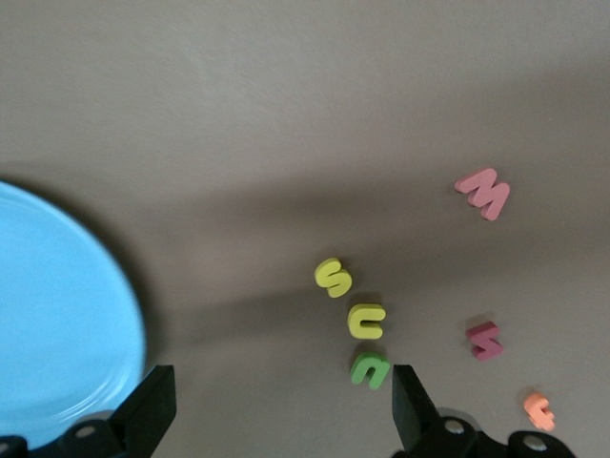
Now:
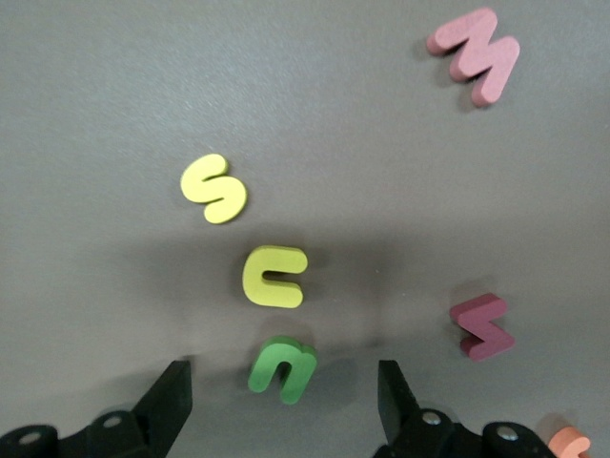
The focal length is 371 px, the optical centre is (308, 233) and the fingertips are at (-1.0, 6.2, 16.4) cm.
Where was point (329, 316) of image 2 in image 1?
[396, 339]
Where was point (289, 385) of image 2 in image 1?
[374, 379]
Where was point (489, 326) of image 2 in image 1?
[489, 341]
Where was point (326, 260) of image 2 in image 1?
[394, 310]
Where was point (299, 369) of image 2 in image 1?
[380, 370]
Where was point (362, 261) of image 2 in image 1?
[415, 309]
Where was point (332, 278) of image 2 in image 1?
[398, 319]
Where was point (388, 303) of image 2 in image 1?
[429, 330]
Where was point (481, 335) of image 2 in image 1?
[484, 346]
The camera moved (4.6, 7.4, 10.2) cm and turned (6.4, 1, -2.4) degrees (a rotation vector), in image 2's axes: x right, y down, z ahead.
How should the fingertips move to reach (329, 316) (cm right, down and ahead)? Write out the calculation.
In image 1: (396, 339)
Lens distortion: small
With the camera's turn undone = (396, 339) rotated by (-6.4, -1, 2.4) degrees = (387, 389)
Parallax in y = 389 - 316 = 73 px
Pixels from centre = 389 - 233 = 156 px
Depth = (focal length × move down - pixels from centre × move ahead) / parallax = (371 × 7.4 - 156 × 10.2) / 73 = (2745.4 - 1591.2) / 73 = 1154.2 / 73 = 15.8 cm
Right of the camera = (x - centre x) × depth / focal length = (329 - 308) × 15.8 / 371 = 0.9 cm
Down from the camera = (y - centre y) × depth / focal length = (316 - 233) × 15.8 / 371 = 3.5 cm
Offset = (right, down, depth) - fingertips = (0.9, 3.5, 15.8) - (-1.0, 6.2, 16.4) = (1.9, -2.7, -0.6) cm
Between the fingers? no
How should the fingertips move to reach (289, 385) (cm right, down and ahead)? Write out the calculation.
In image 1: (374, 379)
Lens distortion: small
With the camera's turn undone = (374, 379) rotated by (-6.4, -1, 2.4) degrees = (363, 431)
Parallax in x = 363 - 289 = 74 px
Pixels from centre = 363 - 308 = 55 px
Depth = (focal length × move right - pixels from centre × move ahead) / parallax = (371 × 4.6 - 55 × 10.2) / 74 = (1706.6 - 561) / 74 = 1145.6 / 74 = 15.5 cm
Right of the camera = (x - centre x) × depth / focal length = (289 - 308) × 15.5 / 371 = -0.8 cm
Down from the camera = (y - centre y) × depth / focal length = (385 - 233) × 15.5 / 371 = 6.4 cm
Offset = (right, down, depth) - fingertips = (-0.8, 6.4, 15.5) - (-1.0, 6.2, 16.4) = (0.2, 0.2, -0.9) cm
Between the fingers? yes
